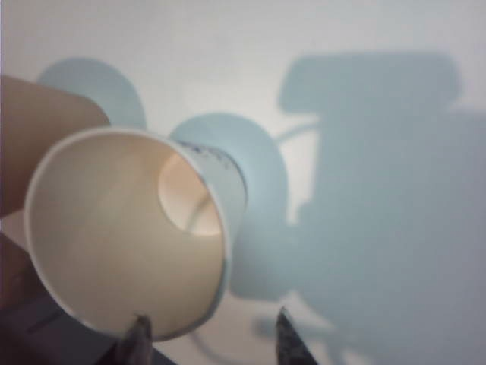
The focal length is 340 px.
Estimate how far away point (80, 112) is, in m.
0.18
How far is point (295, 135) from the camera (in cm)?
18.7
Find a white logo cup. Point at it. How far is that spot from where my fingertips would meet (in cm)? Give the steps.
Where the fingertips would meet: pixel (215, 316), depth ≈ 9.6 cm
White logo cup: pixel (137, 236), depth ≈ 17.0 cm
Forward = object depth - fingertip depth = 17.0 - 9.6 = 7.4 cm
Right of the fingertips ≈ -4.5 cm
Down from the fingertips ≈ -1.0 cm
Straight-line distance = sqrt(forward^2 + right^2 + down^2) = sqrt(7.4^2 + (-4.5)^2 + (-1.0)^2) = 8.7 cm
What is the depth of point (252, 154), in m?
0.19
